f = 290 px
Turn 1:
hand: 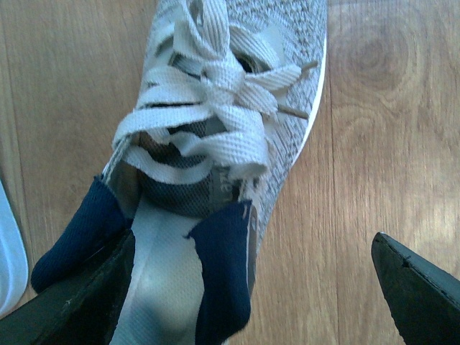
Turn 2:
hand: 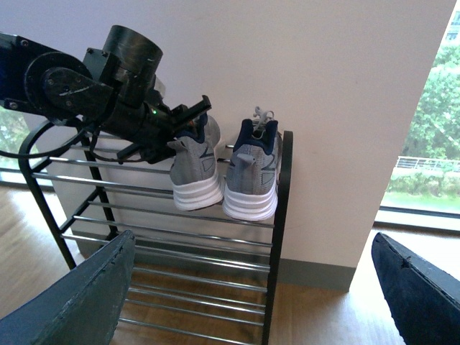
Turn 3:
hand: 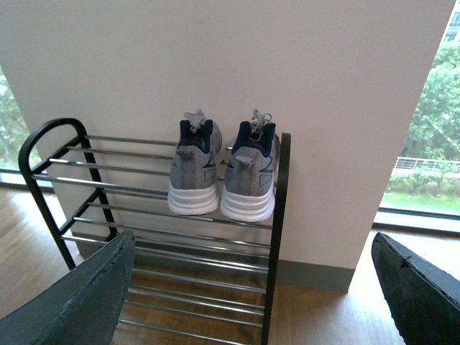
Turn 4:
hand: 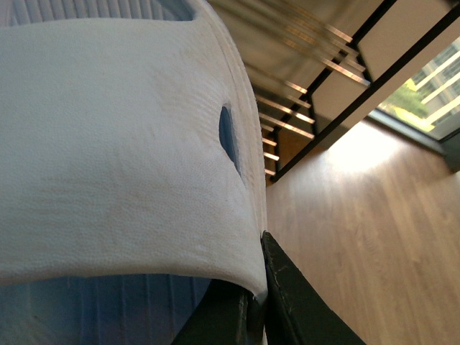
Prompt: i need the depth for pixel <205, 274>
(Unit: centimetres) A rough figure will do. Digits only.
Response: 6

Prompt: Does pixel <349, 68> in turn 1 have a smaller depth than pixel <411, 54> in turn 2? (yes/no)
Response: yes

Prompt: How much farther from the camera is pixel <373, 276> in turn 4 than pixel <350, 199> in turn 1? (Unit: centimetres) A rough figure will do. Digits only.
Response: 57

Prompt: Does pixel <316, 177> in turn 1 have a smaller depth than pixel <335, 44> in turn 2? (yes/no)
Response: yes

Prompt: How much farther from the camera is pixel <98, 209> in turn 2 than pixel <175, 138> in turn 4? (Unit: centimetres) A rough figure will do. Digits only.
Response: 76

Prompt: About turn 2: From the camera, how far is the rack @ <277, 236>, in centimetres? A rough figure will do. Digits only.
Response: 51

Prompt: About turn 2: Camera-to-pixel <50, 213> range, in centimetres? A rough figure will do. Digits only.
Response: 60

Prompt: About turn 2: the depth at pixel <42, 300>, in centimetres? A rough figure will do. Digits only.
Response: 7

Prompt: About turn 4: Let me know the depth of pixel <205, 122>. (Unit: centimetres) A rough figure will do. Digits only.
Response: 8

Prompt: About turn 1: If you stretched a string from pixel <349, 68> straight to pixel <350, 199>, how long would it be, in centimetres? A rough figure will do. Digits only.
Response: 8

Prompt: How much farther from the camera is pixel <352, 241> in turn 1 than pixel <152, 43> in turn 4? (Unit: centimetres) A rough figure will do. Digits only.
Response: 11

